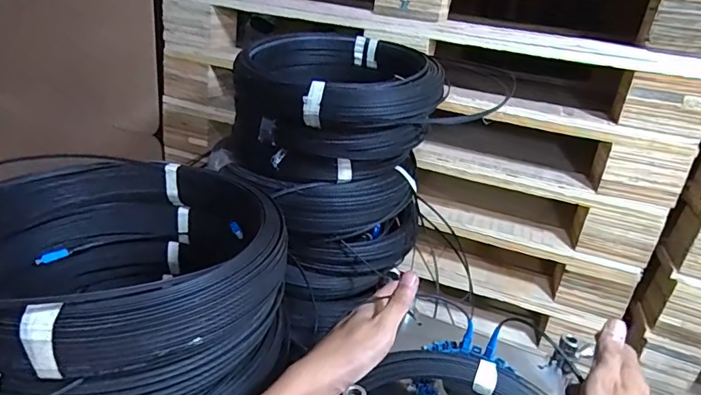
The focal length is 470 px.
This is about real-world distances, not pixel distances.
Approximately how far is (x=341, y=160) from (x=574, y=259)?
0.515 metres

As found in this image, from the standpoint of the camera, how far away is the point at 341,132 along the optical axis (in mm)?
627

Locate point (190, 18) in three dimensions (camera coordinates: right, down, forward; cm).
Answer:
(-33.6, -37.6, 99.4)

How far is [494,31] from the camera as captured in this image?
2.621ft

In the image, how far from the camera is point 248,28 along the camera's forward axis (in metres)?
1.086

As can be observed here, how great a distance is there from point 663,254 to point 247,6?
0.938m

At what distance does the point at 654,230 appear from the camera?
0.809m

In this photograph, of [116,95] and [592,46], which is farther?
[116,95]

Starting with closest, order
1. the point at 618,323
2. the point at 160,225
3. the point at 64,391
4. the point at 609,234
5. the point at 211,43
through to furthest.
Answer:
1. the point at 64,391
2. the point at 618,323
3. the point at 160,225
4. the point at 609,234
5. the point at 211,43

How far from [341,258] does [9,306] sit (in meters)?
0.427

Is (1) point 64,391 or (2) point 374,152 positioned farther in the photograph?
(2) point 374,152

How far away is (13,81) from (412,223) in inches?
33.08

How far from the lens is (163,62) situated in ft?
3.412

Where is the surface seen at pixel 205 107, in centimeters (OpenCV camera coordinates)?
(-31.4, -19.5, 102.0)

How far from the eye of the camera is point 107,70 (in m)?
1.042

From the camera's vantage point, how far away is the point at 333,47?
0.823m

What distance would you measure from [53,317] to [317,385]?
0.189m

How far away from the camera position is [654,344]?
0.858 m

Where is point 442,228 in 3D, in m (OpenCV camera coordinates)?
(0.168, 0.057, 0.866)

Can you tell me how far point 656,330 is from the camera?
0.845m

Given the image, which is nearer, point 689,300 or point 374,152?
point 374,152

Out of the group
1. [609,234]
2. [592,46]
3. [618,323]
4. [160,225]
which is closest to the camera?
[618,323]

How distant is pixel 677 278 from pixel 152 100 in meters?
1.155
